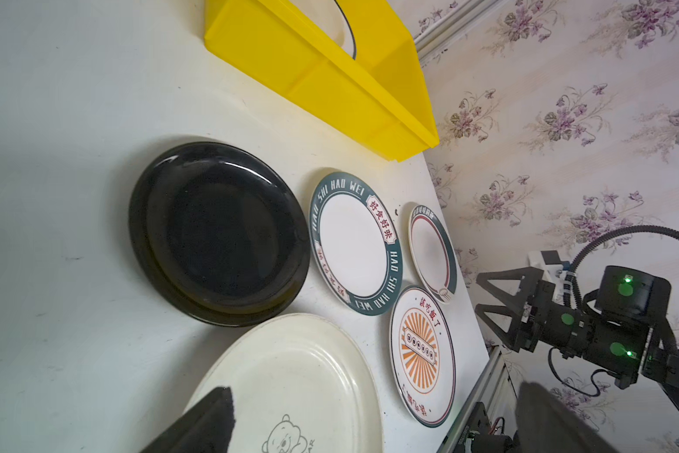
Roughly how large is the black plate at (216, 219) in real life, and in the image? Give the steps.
Real size ≈ 14.2 cm
Edge pixels: (159, 291), (279, 177)
Apparent size = √((279 − 159)² + (291 − 177)²) = 166 px
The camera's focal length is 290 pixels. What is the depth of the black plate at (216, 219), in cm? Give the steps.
Depth = focal length × real size / apparent size = 290 × 14.2 / 166 = 24.8 cm
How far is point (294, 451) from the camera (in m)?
0.244
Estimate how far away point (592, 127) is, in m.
0.612
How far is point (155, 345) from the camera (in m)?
0.196
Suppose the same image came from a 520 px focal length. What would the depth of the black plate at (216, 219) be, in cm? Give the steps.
Depth = focal length × real size / apparent size = 520 × 14.2 / 166 = 44.5 cm
